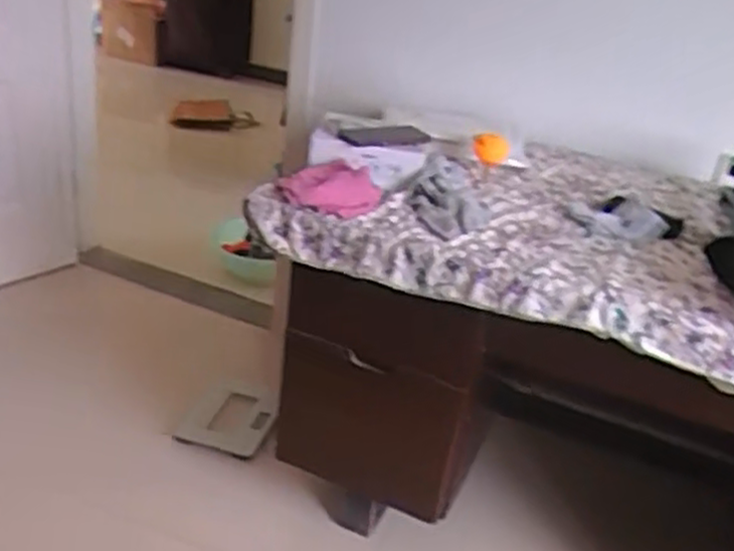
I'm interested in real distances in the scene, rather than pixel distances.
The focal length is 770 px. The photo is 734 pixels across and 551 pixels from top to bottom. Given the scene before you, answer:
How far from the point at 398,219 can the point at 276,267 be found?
1275mm

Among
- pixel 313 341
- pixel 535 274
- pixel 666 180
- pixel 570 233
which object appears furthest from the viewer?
pixel 666 180

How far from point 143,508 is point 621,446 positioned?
1.097 metres

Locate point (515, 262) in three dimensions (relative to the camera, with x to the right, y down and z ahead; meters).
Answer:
(0.227, -0.019, 1.178)

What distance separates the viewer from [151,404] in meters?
1.909

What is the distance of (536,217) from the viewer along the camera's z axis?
1352mm

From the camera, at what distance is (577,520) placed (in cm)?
172.0

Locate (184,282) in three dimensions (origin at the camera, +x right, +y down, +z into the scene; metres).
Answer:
(-0.596, 0.021, 2.509)

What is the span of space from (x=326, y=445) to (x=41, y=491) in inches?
25.00

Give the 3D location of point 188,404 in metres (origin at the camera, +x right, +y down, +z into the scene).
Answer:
(-0.442, 0.320, 1.904)

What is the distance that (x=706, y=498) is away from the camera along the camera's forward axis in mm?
1660

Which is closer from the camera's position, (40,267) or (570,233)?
(570,233)

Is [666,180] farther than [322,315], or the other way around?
[666,180]

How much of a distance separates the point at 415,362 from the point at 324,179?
361 mm

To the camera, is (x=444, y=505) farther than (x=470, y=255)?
Yes

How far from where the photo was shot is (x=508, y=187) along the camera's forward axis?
1.453 meters

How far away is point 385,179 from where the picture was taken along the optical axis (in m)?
1.382

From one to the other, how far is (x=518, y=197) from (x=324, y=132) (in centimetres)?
37.9

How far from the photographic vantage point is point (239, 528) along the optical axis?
1660 mm

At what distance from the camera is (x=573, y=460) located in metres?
1.820

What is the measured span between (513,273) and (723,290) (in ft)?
1.089

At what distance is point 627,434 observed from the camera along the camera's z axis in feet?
5.945

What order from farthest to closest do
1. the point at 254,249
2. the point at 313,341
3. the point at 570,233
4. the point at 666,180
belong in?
the point at 254,249 > the point at 666,180 > the point at 313,341 > the point at 570,233
